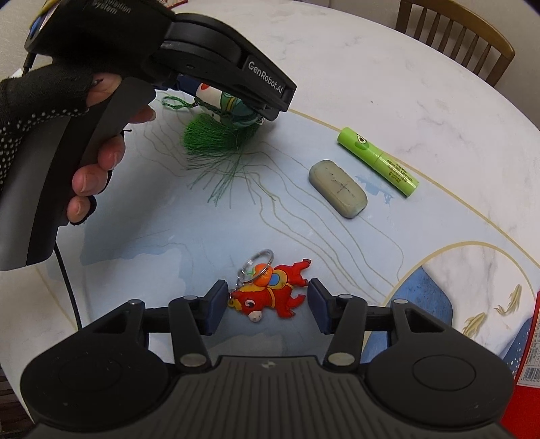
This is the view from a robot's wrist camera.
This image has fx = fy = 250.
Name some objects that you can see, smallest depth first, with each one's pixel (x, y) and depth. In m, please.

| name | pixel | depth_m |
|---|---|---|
| red horse keychain | [260, 286] | 0.169 |
| grey soap bar | [348, 199] | 0.179 |
| green lip balm tube | [386, 166] | 0.188 |

